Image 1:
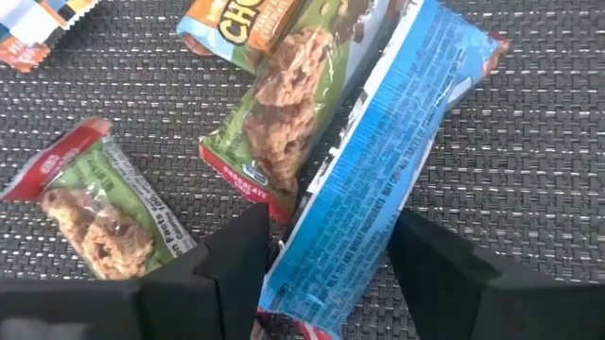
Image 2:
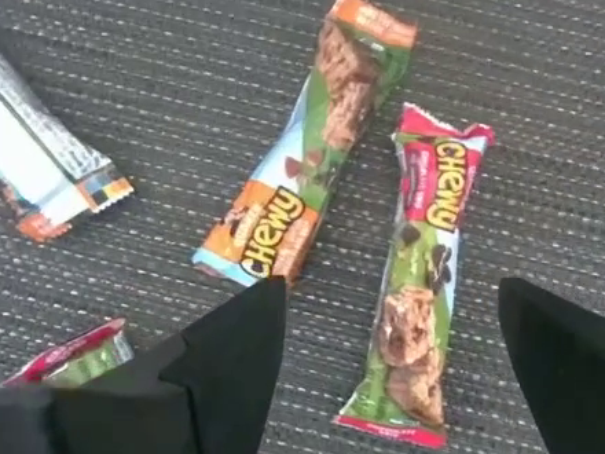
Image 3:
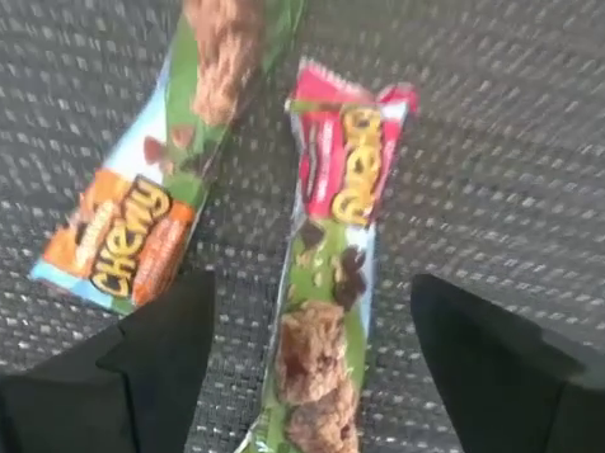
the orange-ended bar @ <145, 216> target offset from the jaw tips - 4.7 cm to the left, 2.0 cm up, 0.9 cm forward
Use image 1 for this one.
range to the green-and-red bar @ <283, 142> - 8.9 cm
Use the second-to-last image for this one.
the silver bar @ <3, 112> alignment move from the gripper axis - 13.6 cm to the left, 3.9 cm up
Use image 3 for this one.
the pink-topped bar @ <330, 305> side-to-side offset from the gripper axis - 0.3 cm to the right
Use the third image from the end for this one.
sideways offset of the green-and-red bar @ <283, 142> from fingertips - 1.6 cm to the left
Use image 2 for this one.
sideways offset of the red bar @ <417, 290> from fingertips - 1.0 cm to the right
